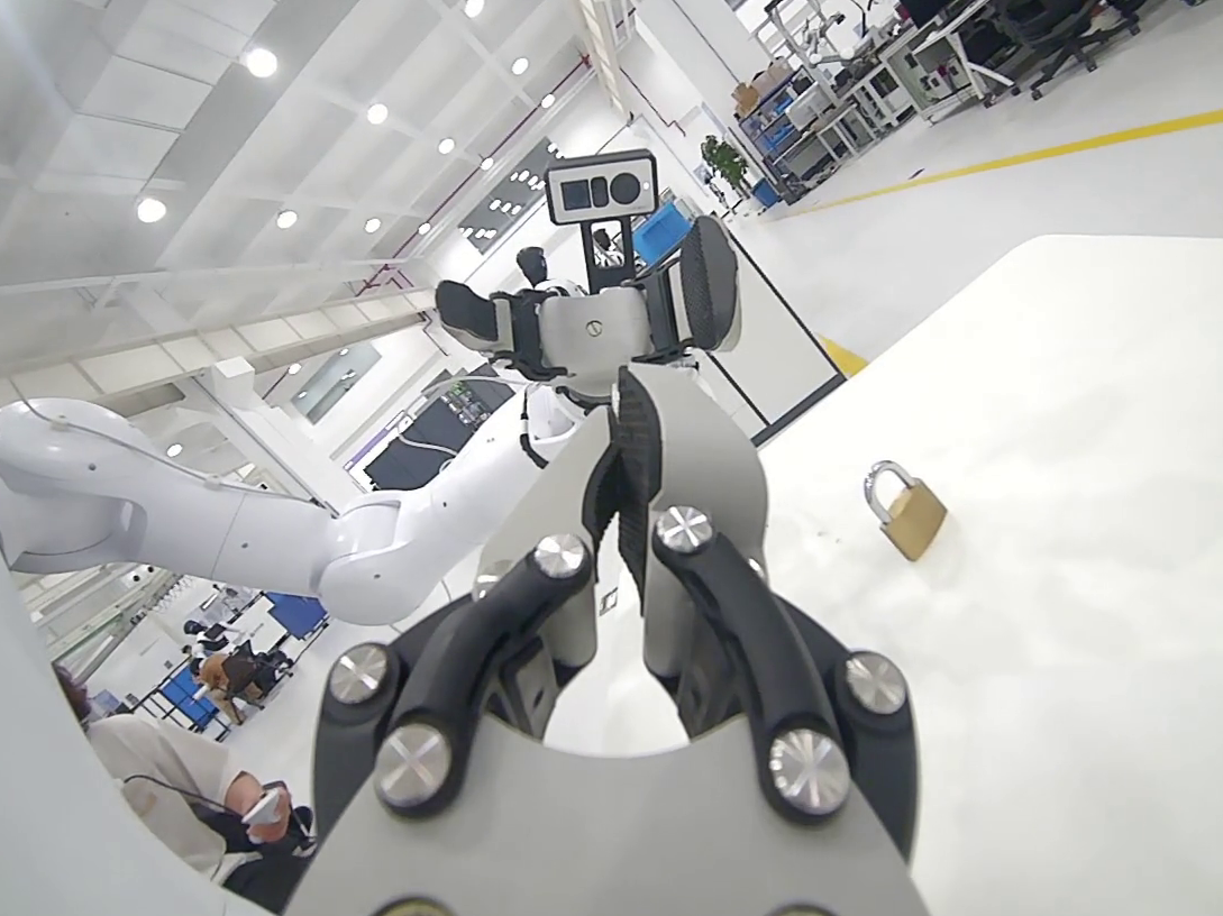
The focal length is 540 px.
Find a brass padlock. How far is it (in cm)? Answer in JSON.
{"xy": [914, 516], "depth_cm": 34.4}
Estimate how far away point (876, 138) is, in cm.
562.8
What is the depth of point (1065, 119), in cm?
271.9
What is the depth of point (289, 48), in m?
3.454
